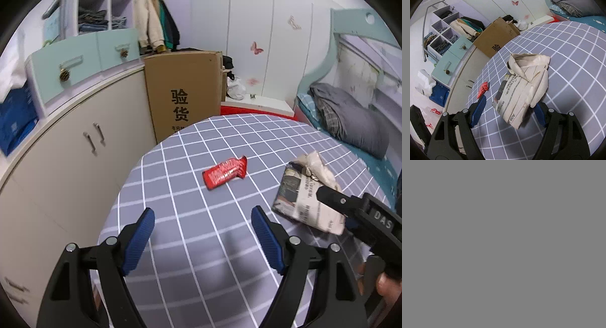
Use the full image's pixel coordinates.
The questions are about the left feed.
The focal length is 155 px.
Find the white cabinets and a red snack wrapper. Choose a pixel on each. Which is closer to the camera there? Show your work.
White cabinets: at (75, 157), depth ≈ 45.8 cm
Red snack wrapper: at (225, 173), depth ≈ 21.1 cm
Comparison: 21.1 < 45.8
Closer to the camera: red snack wrapper
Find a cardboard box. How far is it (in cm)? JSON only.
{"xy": [183, 93], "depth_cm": 84.2}
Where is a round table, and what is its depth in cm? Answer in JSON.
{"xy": [181, 157], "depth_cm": 25.5}
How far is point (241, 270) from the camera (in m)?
0.132
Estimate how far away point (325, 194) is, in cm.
12.5
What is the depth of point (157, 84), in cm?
82.0
